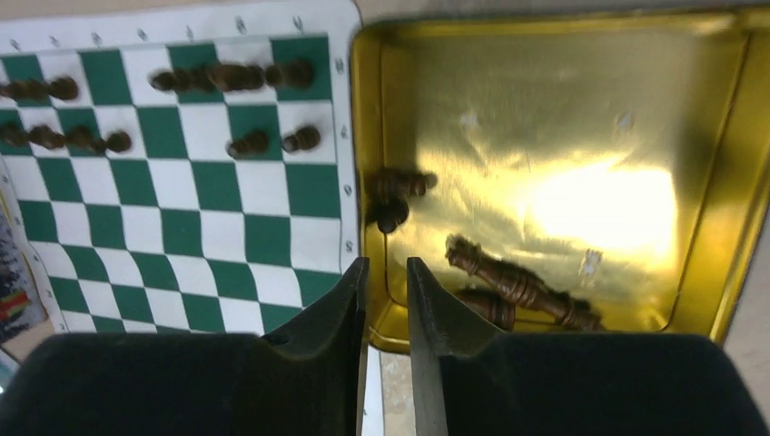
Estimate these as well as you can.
Question: The board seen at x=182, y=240 — how far ahead of the fingertips along the approach axis in centimetres?
Answer: 9.6 centimeters

Question: How far do I need to slide sideways to line up with the board in centimetres?
Answer: left 15.8 centimeters

Question: Find: distance between gripper tips and the dark pawn seen at x=303, y=141. Use centimetres.
Answer: 11.7 centimeters

Question: Tell me the sideways distance I'd have to cover to line up with the gold tin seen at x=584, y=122. Use centimetres.
Answer: right 10.1 centimeters

